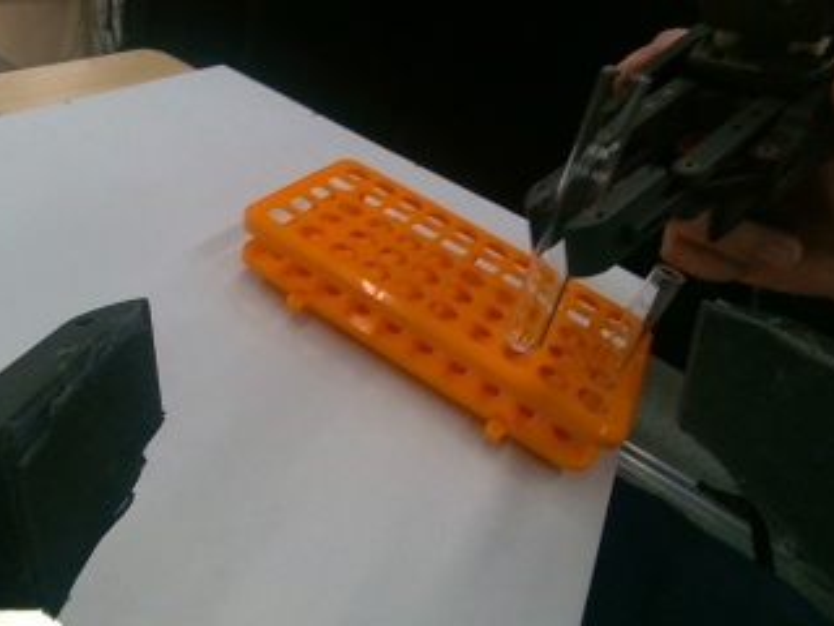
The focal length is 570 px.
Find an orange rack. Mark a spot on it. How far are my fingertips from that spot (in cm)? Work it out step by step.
Where the fingertips would meet: pixel (410, 322), depth ≈ 11.2 cm
Orange rack: pixel (433, 293), depth ≈ 32.3 cm
Forward = object depth − fingertip depth = 32.3 − 11.2 = 21.1 cm
Right of the fingertips ≈ 3.2 cm
Down from the fingertips ≈ -1.3 cm
Straight-line distance = √(forward² + right² + down²) = √(21.1² + 3.2² + (-1.3)²) = 21.4 cm
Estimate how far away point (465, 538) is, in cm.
26.9
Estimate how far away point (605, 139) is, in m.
0.185
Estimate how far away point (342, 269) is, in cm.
31.9
